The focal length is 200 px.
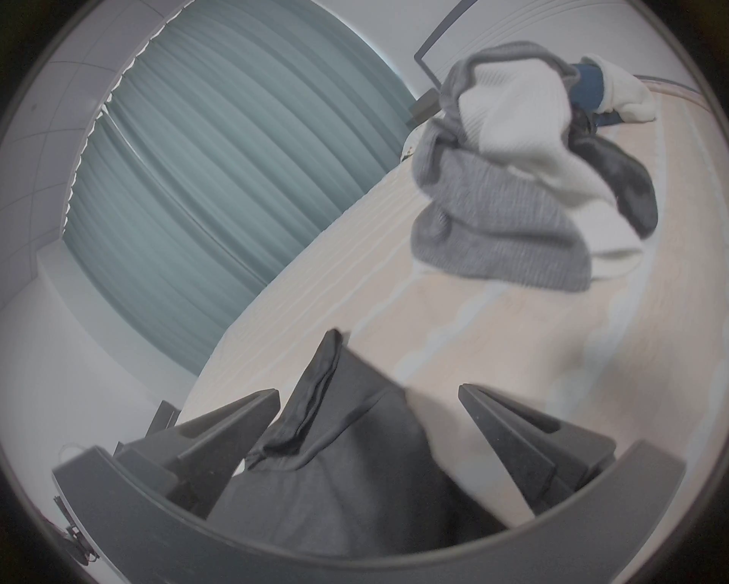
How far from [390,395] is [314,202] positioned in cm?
129.5

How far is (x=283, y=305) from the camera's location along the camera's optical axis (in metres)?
0.502

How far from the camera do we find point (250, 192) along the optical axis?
3.546ft

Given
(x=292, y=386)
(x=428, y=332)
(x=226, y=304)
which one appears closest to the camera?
(x=428, y=332)

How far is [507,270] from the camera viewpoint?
10.9cm

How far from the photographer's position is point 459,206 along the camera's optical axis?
0.131 m

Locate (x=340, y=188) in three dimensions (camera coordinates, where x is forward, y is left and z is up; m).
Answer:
(1.168, 0.151, 0.661)

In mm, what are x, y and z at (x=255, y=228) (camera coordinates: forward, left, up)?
(1196, 736, 433)

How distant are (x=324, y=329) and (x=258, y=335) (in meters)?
0.338

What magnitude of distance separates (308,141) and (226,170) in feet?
1.838

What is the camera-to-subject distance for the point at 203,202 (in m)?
1.038

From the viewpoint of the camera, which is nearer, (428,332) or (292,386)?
(428,332)

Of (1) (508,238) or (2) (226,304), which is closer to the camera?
(1) (508,238)

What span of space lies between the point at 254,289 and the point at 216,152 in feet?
3.309

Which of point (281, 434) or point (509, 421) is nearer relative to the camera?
point (509, 421)

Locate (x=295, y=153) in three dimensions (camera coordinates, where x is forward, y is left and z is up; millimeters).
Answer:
(1019, 421, 855)

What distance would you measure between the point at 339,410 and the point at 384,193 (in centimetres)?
67.2

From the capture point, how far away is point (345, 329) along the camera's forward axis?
21.2 cm

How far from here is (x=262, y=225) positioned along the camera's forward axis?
3.932 ft

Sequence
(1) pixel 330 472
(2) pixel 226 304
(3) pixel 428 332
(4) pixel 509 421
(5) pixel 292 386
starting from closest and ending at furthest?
1. (4) pixel 509 421
2. (1) pixel 330 472
3. (3) pixel 428 332
4. (5) pixel 292 386
5. (2) pixel 226 304

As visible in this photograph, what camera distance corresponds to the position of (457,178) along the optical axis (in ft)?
0.429

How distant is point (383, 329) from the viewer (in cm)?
17.2

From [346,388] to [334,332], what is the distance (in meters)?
0.068
